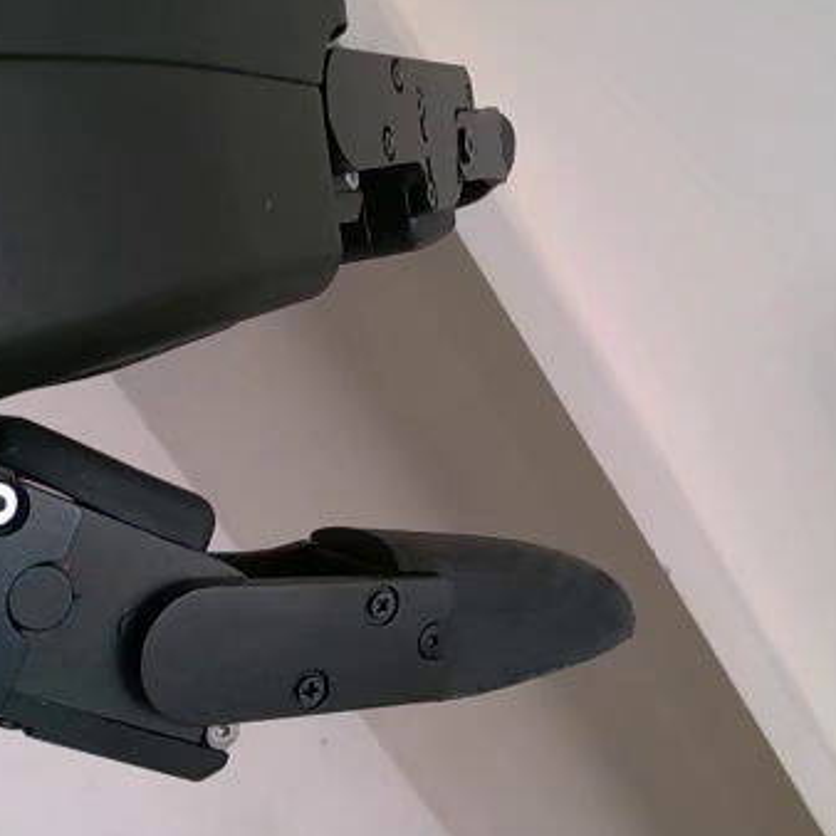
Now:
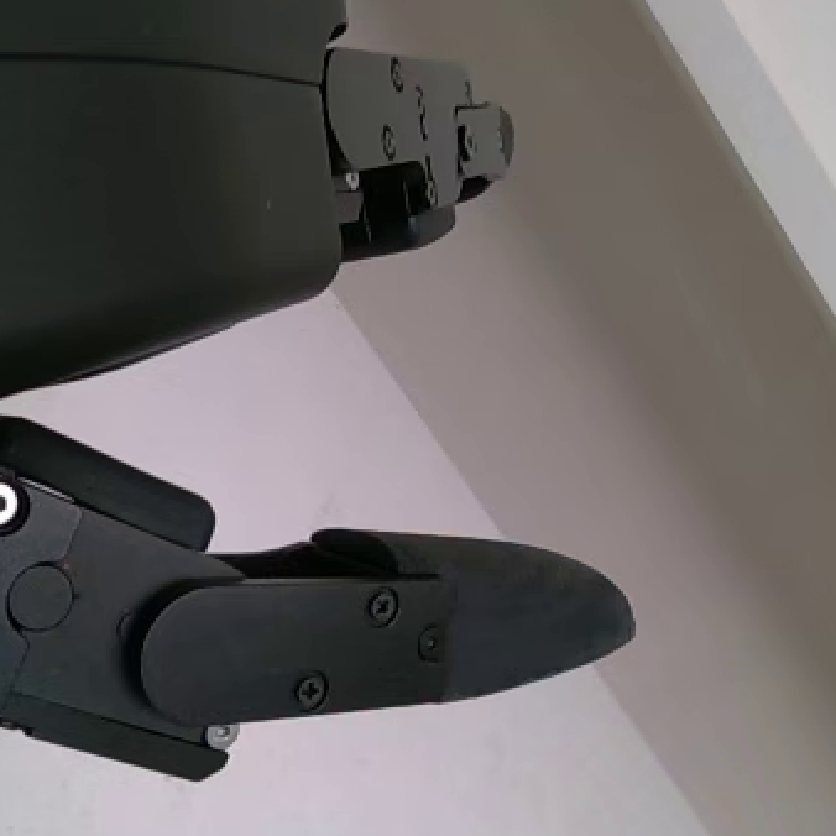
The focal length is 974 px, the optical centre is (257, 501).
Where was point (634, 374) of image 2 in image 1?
[393, 441]
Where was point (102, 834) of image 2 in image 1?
out of view
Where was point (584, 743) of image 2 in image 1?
[353, 788]
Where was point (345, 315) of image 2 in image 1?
[121, 390]
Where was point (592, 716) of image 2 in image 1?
[362, 761]
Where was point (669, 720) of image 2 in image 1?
[439, 758]
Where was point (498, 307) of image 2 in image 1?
[268, 380]
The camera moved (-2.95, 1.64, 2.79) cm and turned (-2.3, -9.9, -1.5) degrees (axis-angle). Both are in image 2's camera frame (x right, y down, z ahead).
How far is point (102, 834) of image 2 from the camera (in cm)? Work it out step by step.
Same point in image 1: out of view, so can't triangulate
Depth ≈ 26.2 cm
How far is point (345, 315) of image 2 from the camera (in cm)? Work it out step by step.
Same point in image 1: (121, 390)
Lens distortion: small
With the camera's turn undone = (121, 390) rotated by (2.3, 9.9, 1.5) degrees = (293, 350)
Disparity in x = 293 − 345 = -52 px
Pixels from centre = 293 − 257 = 36 px
Depth = (focal length × move right − pixels from centre × move ahead) / disparity = (974 × (-2.95) − 36 × 2.79) / (-52) = (-2873.3 − 100.44) / (-52) = -2973.74 / (-52) = 57.2 cm
